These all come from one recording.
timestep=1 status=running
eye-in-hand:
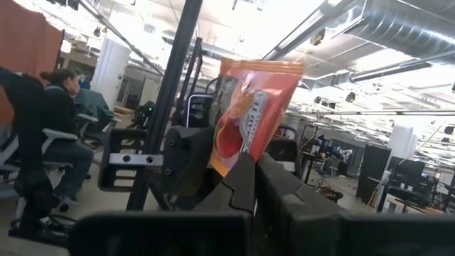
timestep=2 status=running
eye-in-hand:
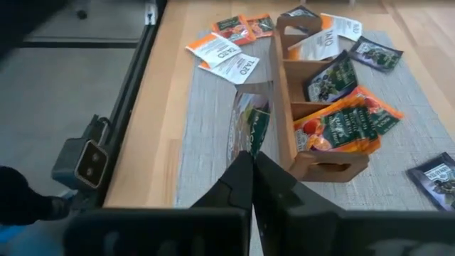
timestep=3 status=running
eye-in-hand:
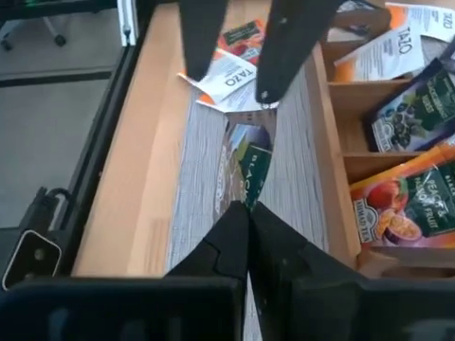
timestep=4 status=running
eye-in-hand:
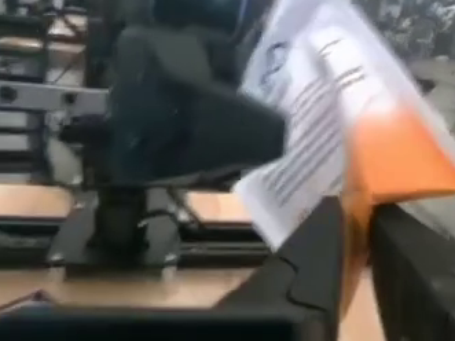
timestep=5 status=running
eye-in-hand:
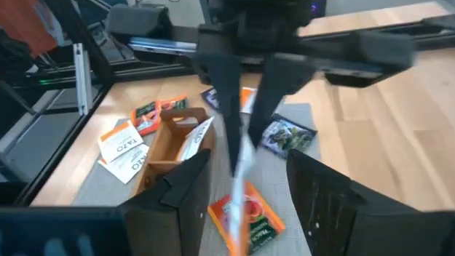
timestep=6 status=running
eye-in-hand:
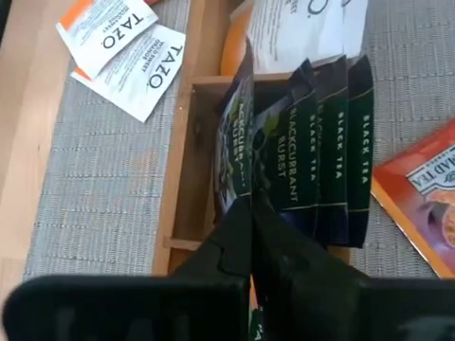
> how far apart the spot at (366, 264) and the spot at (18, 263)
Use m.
about 0.2 meters
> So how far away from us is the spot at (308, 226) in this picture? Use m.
about 0.1 meters
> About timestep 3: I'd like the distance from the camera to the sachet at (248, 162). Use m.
about 0.1 meters
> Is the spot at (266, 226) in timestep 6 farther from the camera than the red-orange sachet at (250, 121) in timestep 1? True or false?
false
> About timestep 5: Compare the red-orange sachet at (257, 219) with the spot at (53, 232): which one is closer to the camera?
the spot at (53, 232)
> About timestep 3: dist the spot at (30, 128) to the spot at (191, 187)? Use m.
about 1.7 meters
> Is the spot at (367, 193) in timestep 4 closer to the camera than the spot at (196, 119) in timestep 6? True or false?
true
